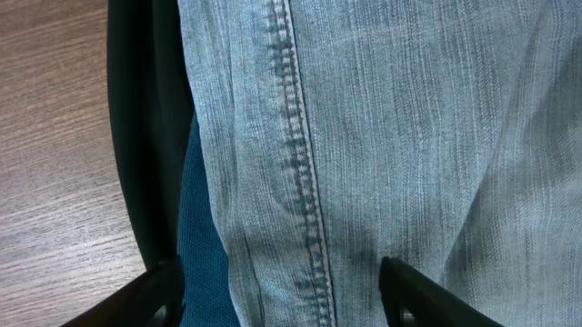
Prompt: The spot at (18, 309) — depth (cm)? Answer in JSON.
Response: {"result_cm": 15.3}

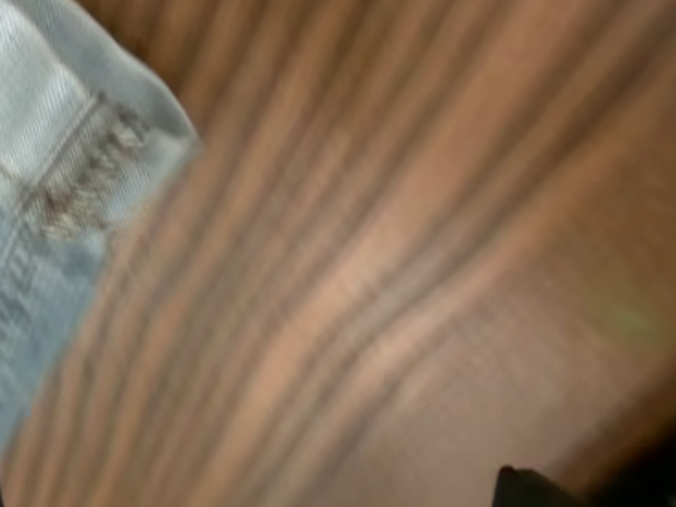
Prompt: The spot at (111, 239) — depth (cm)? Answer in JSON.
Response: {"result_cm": 13.0}

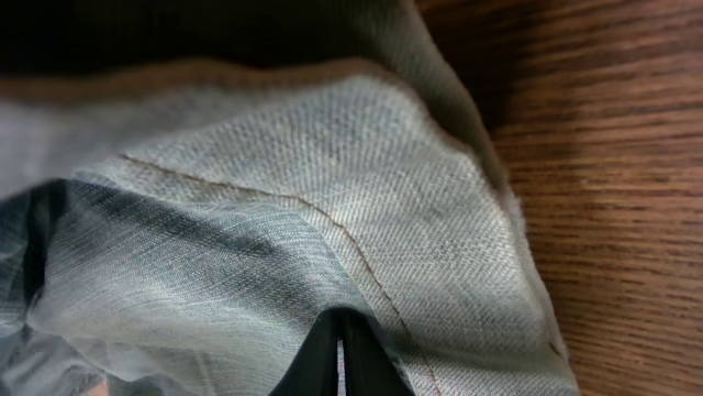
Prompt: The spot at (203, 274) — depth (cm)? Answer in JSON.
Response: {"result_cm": 9.6}

